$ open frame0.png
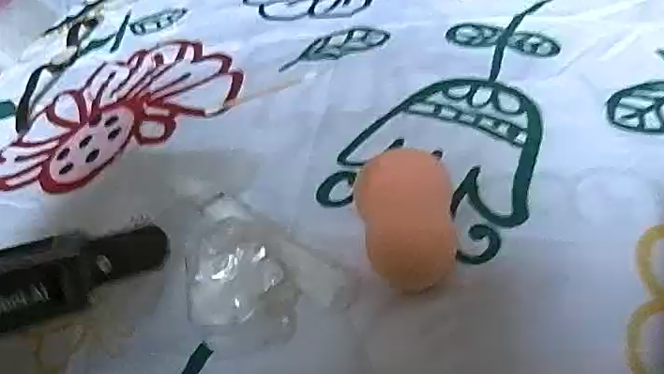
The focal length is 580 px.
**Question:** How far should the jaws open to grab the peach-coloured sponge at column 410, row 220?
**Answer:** Just about 3.3 cm.

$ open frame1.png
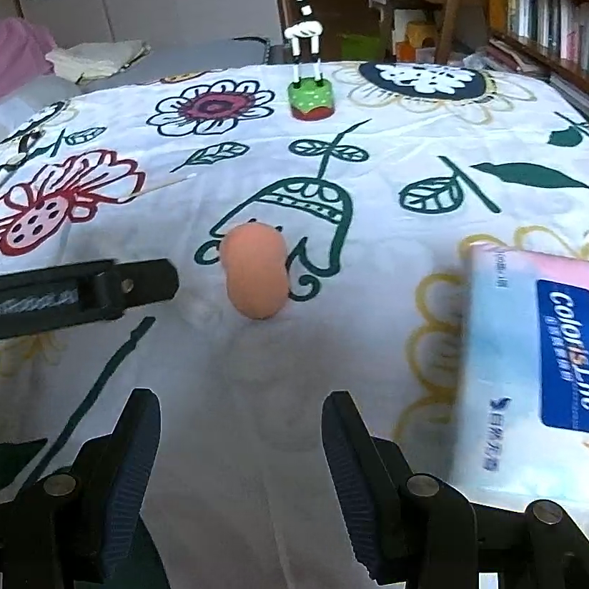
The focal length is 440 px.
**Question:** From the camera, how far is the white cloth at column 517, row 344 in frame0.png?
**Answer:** Maybe 19.2 cm.

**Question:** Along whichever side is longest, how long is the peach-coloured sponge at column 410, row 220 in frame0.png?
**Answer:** It measures roughly 5.5 cm.

